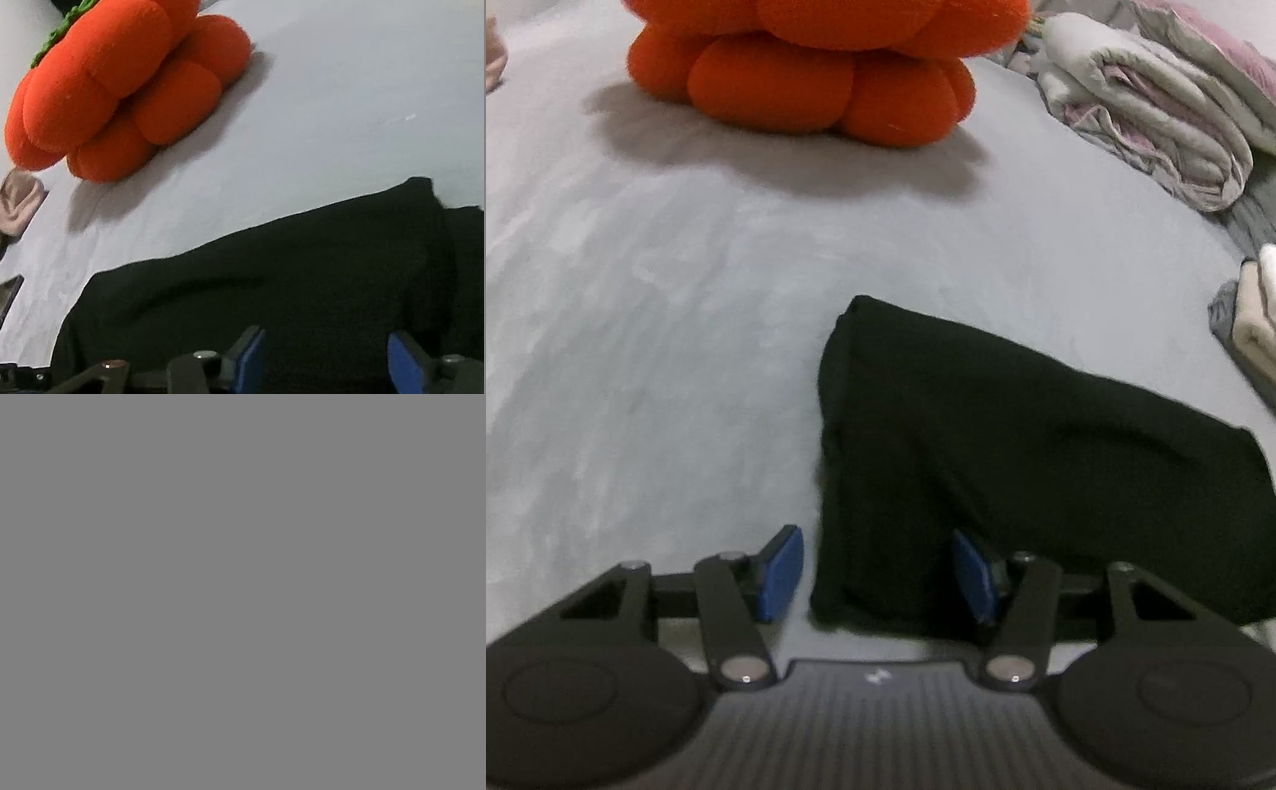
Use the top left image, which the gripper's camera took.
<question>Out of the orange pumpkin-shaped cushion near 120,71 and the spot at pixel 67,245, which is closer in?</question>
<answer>Closer: the orange pumpkin-shaped cushion near 120,71</answer>
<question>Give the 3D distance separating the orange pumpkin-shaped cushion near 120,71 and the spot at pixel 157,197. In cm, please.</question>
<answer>approx 16.5 cm</answer>
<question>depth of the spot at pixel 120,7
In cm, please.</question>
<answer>48.0 cm from the camera.</answer>
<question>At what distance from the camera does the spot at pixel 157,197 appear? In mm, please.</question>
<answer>506 mm or so.</answer>
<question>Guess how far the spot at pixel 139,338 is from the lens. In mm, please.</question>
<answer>I'd say 276 mm.</answer>
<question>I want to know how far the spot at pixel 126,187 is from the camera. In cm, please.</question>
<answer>The depth is 59.9 cm.</answer>
